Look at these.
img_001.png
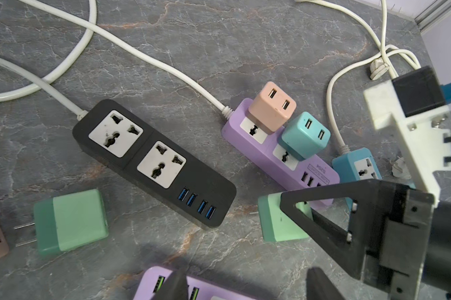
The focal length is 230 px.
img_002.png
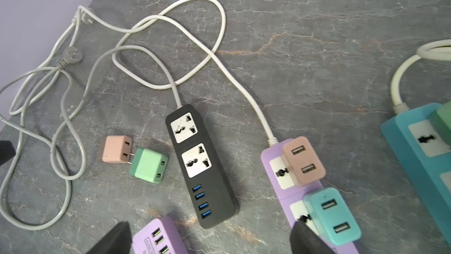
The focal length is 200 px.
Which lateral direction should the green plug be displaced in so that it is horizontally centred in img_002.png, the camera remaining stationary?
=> right
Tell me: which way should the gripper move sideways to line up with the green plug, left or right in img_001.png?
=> left
